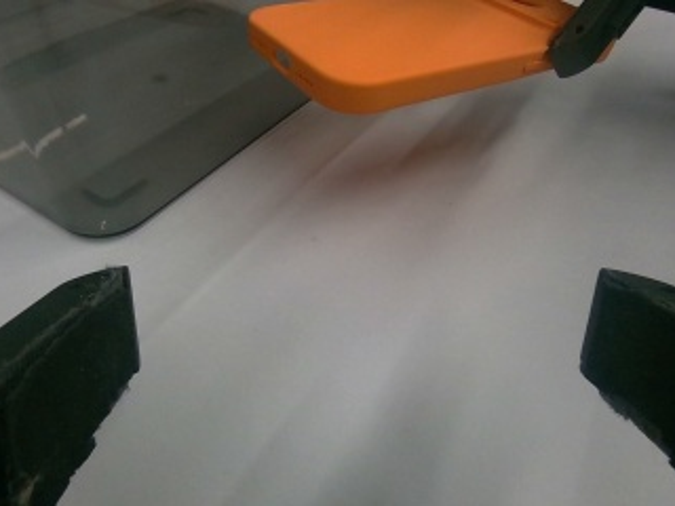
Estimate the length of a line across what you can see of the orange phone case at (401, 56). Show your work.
True size ≈ 10.8 cm
Edges: (262, 56), (545, 56)
Size in pixels = 545 - 262 = 283 px
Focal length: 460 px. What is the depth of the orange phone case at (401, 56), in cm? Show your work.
Depth = focal length × true size / size in pixels = 460 × 10.8 / 283 = 17.6 cm
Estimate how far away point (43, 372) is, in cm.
6.1
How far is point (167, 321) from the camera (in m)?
0.169
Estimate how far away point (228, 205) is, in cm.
21.1
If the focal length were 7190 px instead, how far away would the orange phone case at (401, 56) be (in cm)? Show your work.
Depth = focal length × true size / size in pixels = 7190 × 10.8 / 283 = 274.4 cm
